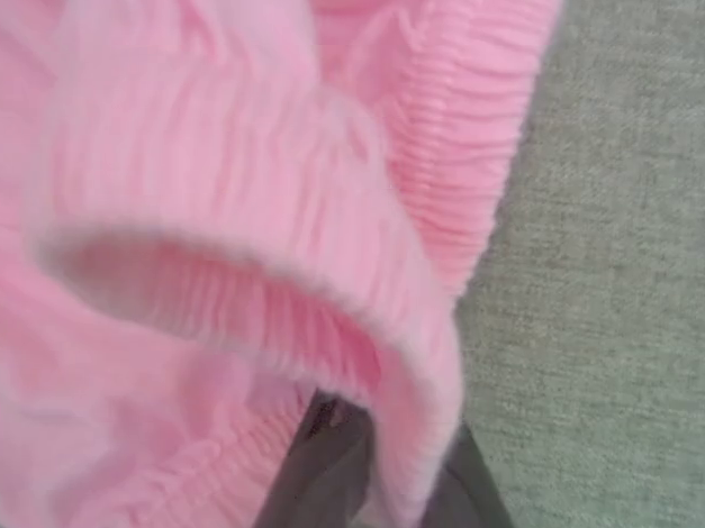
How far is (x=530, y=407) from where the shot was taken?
95mm

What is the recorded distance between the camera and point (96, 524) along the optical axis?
0.101m

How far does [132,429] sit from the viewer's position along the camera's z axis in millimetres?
102

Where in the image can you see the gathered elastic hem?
(274, 239)

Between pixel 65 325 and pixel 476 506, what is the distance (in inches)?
3.30

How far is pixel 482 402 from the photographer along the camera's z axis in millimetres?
96

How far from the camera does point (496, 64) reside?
0.314ft

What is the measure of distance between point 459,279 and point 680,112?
4.9 cm

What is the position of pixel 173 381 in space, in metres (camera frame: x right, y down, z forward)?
(-0.033, 0.022, 0.101)

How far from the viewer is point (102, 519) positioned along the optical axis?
0.328ft

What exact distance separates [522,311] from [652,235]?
2.6cm

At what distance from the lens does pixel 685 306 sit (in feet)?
0.305

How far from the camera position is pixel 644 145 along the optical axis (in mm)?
99

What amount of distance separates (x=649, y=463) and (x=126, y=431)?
0.304 ft

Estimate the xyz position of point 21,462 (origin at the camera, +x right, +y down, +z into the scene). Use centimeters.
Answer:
(-6.4, 3.9, 10.5)
